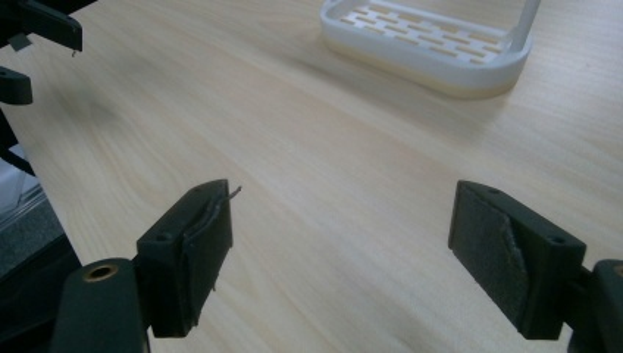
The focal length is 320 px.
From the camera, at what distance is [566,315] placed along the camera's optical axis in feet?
0.218

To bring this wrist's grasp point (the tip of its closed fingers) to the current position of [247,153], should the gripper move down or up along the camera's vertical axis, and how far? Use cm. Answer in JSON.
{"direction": "up", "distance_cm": 2.5}

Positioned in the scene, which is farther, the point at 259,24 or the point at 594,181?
the point at 259,24

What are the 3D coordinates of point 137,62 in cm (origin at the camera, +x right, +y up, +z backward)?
(-17.6, 11.8, -32.4)

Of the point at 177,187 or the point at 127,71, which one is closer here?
the point at 177,187

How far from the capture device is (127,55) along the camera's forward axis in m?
0.336

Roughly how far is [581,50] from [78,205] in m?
0.370

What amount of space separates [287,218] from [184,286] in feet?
0.381

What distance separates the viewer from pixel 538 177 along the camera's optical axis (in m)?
0.171

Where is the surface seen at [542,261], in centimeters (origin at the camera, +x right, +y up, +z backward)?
(4.9, -1.8, -6.6)

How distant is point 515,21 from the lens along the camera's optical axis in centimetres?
25.3

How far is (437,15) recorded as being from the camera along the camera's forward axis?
0.838 ft

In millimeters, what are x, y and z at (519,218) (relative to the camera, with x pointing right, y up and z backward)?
(49, -10, -74)

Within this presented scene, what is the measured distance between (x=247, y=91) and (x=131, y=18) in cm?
24.9

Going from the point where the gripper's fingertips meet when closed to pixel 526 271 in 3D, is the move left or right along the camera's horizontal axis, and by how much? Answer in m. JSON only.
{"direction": "right", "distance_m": 0.039}

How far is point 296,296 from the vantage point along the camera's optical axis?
0.160 metres

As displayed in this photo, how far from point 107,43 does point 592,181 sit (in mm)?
450

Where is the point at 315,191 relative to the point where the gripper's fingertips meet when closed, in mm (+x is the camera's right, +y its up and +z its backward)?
(-6, 0, -77)

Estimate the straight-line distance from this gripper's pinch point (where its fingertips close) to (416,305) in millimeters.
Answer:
72

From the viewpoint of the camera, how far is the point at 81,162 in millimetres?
249

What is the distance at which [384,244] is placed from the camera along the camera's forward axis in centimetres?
16.6

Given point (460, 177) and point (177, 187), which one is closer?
point (460, 177)

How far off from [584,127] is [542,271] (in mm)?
169

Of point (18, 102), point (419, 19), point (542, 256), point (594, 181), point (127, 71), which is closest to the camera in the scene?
point (542, 256)

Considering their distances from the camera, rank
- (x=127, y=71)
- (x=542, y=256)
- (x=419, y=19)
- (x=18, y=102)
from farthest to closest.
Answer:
(x=127, y=71) → (x=419, y=19) → (x=18, y=102) → (x=542, y=256)

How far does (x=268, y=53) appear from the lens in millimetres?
288

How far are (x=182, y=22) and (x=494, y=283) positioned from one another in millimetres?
391
